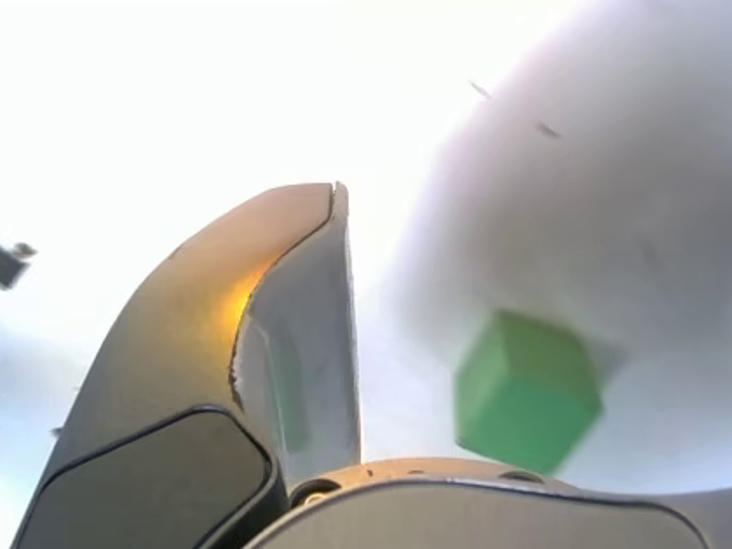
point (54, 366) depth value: 12 inches
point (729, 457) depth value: 12 inches
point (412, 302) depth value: 11 inches
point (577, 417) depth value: 10 inches
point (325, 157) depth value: 10 inches
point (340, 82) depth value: 9 inches
